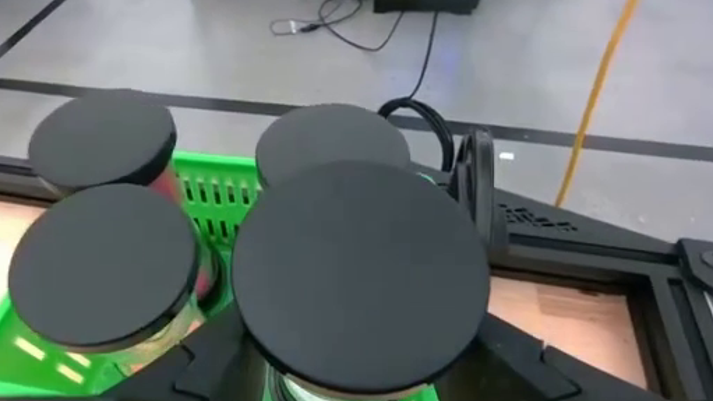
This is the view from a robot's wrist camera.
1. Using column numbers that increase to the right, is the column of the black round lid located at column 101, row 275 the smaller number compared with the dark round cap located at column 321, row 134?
yes
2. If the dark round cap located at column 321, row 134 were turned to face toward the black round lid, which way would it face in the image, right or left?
left
